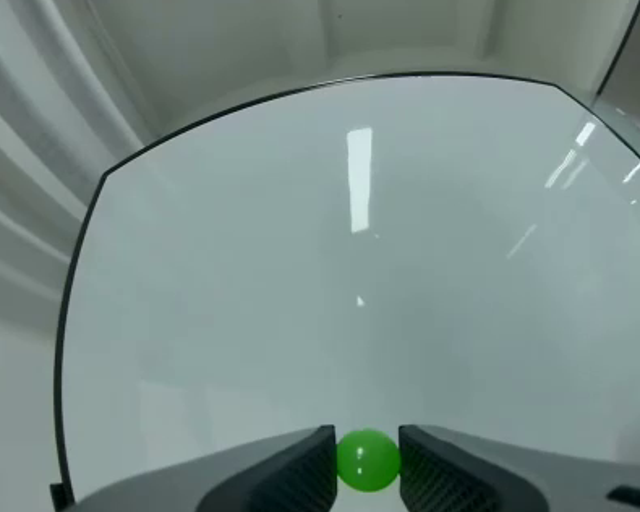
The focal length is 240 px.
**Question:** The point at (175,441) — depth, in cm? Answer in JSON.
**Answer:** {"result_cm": 16.9}

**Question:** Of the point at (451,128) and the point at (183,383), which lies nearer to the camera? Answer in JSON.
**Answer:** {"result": "point at (183,383)"}

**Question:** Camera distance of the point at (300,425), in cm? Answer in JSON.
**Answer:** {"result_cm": 16.1}

